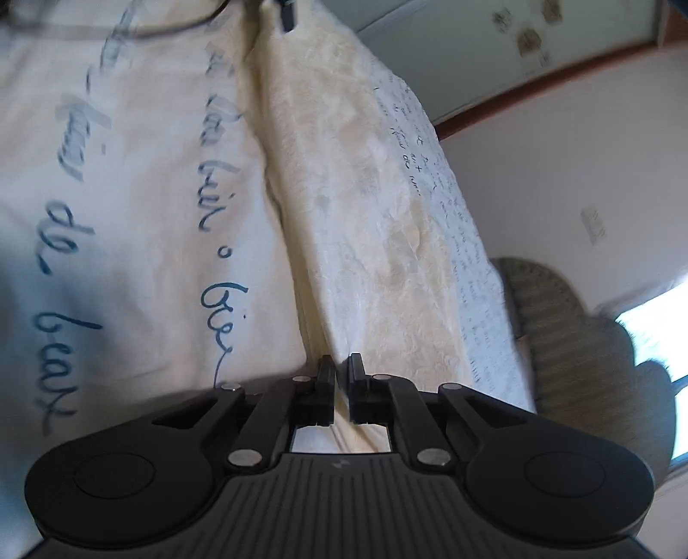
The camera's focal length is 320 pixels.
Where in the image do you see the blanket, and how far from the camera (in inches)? <129, 194>, 3.7 inches
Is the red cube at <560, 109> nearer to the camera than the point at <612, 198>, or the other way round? Not in this picture.
